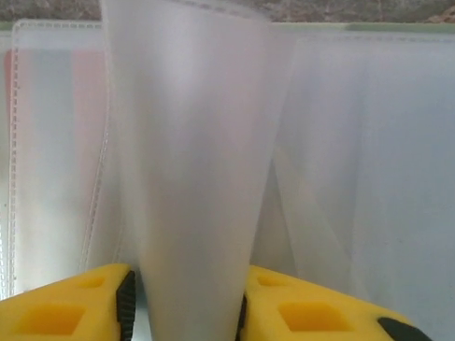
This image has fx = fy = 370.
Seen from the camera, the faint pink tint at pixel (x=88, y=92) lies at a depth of nine centimetres.
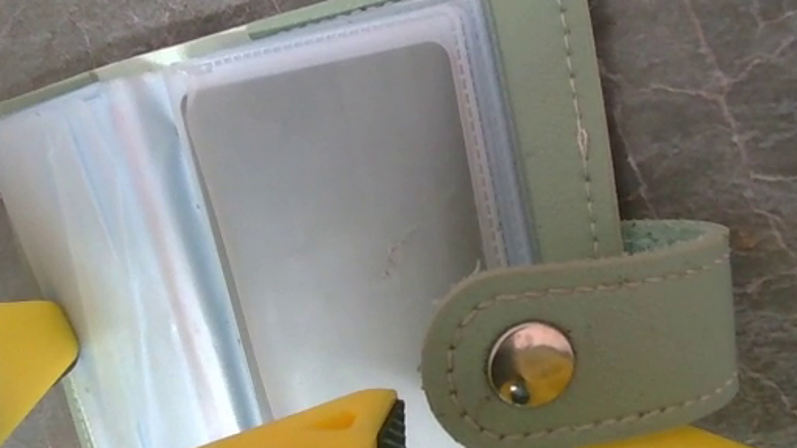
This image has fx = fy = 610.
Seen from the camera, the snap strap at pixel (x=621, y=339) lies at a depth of seven centimetres.
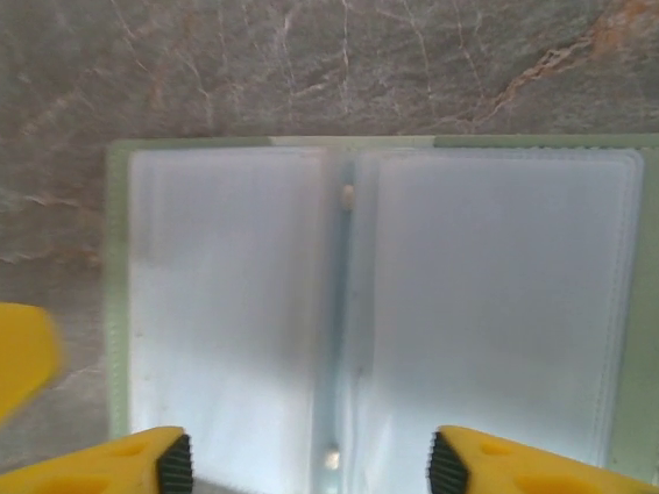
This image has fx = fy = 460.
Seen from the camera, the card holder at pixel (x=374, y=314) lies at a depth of twelve centimetres.
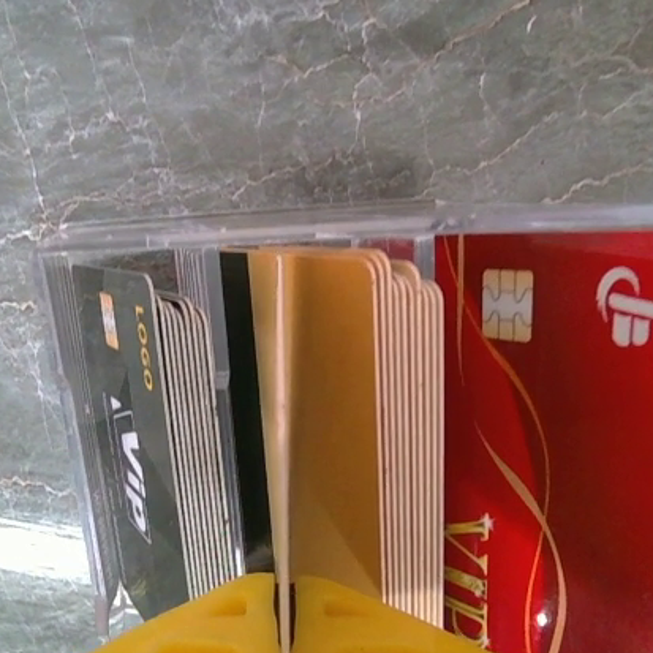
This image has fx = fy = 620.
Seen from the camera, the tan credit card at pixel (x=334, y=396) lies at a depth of nine centimetres.
